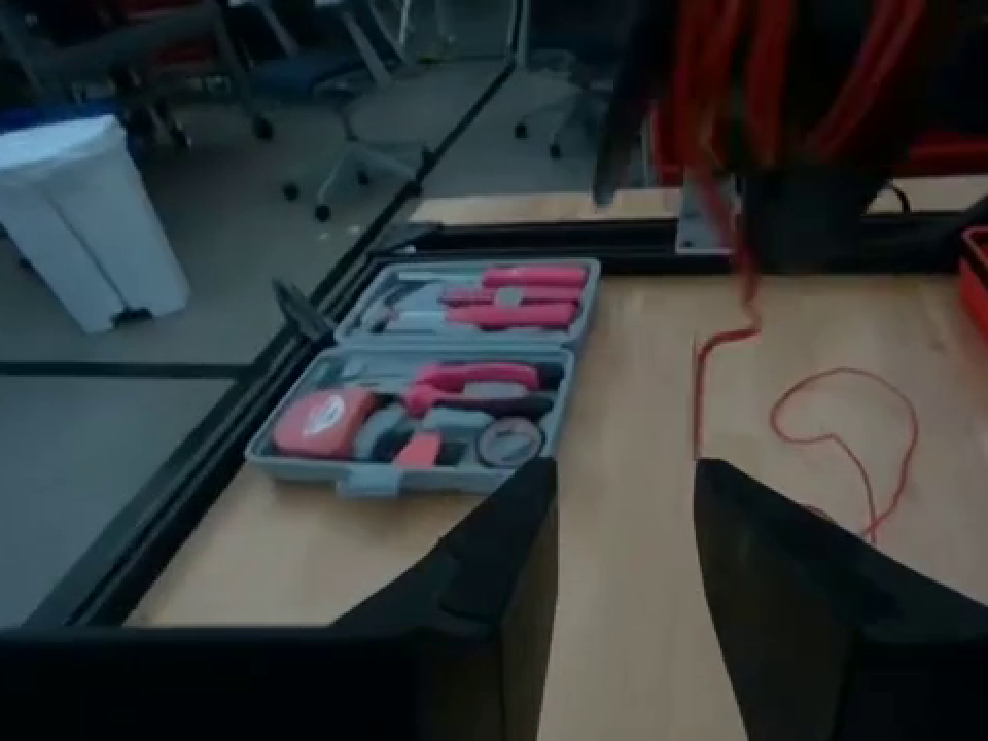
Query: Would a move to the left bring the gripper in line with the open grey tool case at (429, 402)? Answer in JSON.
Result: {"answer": true}
